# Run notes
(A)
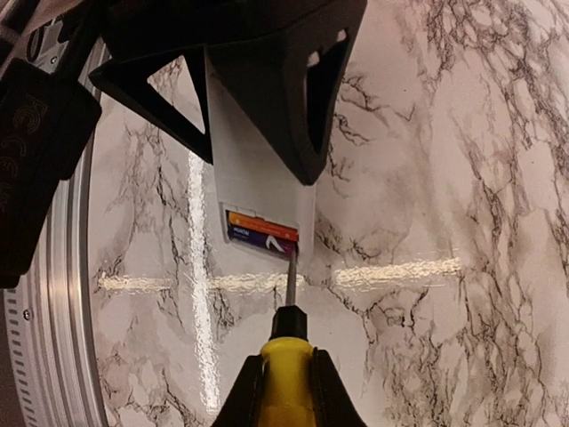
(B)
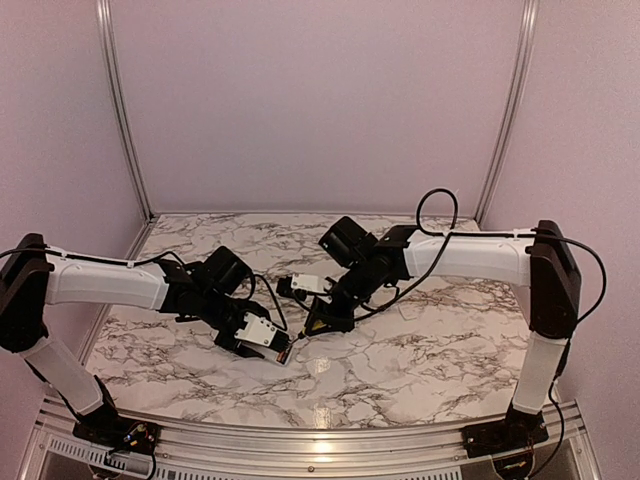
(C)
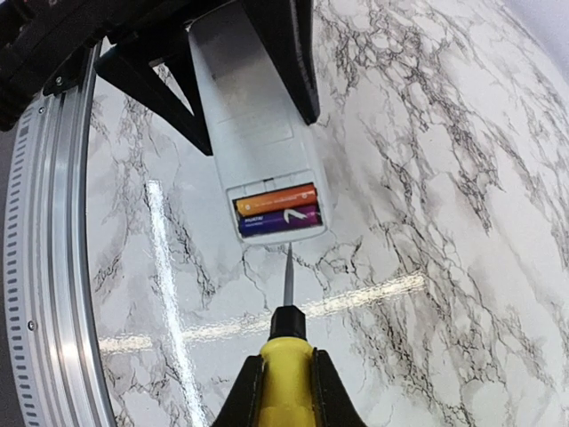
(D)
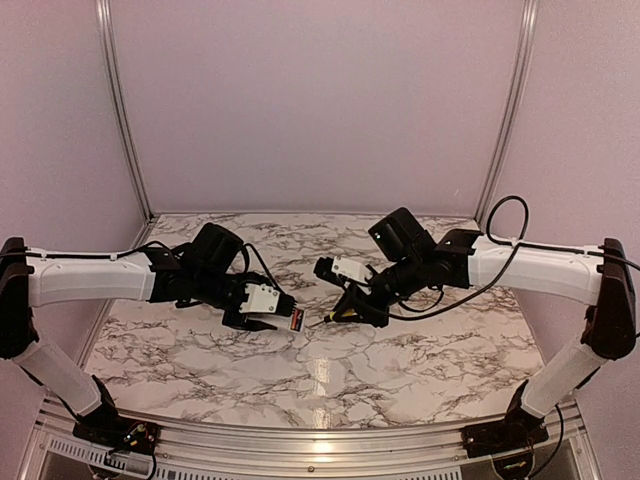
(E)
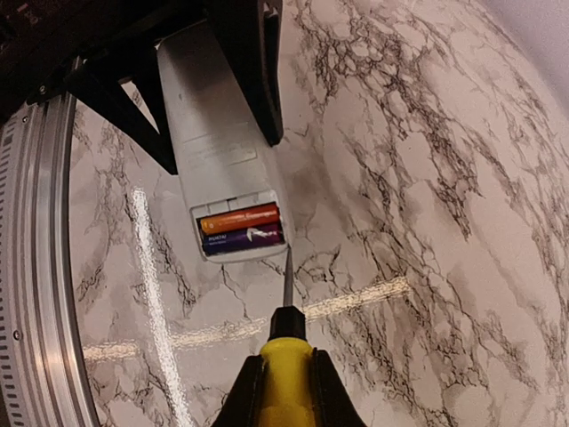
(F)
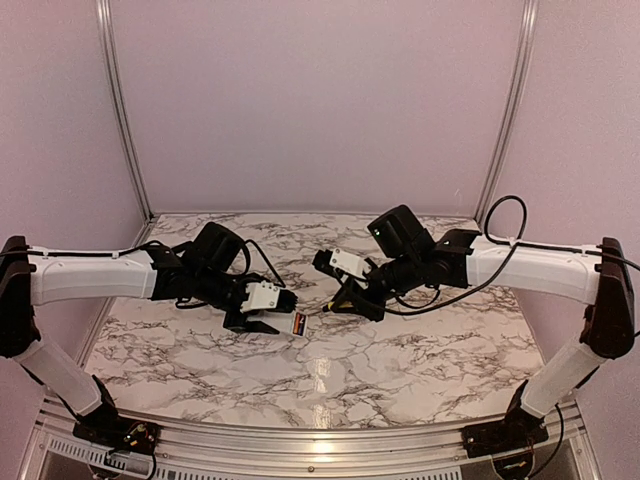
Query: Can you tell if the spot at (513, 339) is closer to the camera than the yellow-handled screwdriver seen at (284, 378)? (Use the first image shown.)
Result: Nope
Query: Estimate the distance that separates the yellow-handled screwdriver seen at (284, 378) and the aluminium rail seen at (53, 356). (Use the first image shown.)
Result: Around 255 mm
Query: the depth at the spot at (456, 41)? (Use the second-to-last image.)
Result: Around 359 mm
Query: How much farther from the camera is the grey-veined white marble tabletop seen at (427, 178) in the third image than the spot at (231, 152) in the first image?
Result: 126 mm
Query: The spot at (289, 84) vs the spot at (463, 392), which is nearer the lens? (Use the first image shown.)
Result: The spot at (289, 84)
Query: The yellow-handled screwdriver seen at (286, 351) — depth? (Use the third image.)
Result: Around 89 mm
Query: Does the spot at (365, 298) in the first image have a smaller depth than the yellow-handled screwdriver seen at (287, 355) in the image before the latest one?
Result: Nope
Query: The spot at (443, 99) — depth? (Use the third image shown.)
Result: Around 298 mm
